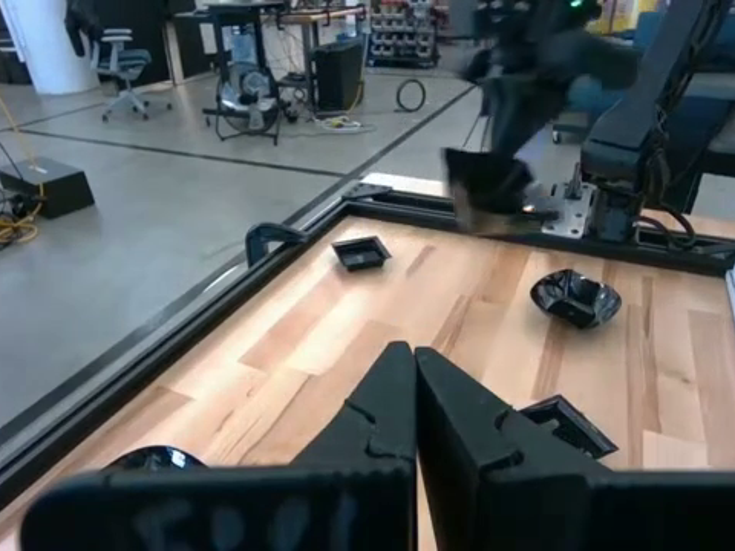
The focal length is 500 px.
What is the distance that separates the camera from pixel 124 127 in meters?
4.518

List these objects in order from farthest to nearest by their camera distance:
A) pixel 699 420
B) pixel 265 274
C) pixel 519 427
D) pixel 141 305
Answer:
1. pixel 141 305
2. pixel 265 274
3. pixel 699 420
4. pixel 519 427

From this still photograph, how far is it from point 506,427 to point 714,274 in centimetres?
63.3

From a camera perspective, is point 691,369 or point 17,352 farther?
point 17,352

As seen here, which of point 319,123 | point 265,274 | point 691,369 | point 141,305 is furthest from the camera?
point 319,123

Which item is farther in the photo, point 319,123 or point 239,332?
point 319,123

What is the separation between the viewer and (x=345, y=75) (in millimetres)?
4611

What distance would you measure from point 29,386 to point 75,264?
0.917 m

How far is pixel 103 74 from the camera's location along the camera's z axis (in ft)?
16.038

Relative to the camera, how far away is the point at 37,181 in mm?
2883

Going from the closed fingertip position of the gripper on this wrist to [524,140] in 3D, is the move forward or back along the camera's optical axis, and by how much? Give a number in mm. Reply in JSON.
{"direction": "forward", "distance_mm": 313}

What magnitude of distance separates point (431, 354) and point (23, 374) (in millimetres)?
2122

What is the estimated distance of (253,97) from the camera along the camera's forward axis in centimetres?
426.2

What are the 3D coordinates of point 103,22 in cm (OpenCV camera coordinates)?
(-241.1, -231.7, 453.7)

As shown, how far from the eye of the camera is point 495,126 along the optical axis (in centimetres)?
43.3

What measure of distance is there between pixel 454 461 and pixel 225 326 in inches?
18.63

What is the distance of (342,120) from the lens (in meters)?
4.468

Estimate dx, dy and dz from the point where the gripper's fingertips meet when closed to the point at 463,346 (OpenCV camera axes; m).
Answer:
(0.082, 0.049, 0.370)

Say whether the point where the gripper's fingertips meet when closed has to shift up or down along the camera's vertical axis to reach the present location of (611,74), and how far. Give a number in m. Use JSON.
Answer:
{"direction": "up", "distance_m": 0.165}

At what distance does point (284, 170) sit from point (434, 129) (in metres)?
1.451

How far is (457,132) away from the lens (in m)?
4.155

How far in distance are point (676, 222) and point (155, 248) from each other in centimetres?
243.6

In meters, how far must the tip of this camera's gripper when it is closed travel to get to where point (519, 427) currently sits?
0.042

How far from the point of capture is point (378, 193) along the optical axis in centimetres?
77.3

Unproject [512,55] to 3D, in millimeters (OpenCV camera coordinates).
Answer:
(117, -178, 399)

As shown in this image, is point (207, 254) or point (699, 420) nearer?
point (699, 420)

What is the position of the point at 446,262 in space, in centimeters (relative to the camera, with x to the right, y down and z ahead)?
(9.8, -1.6, 61.6)
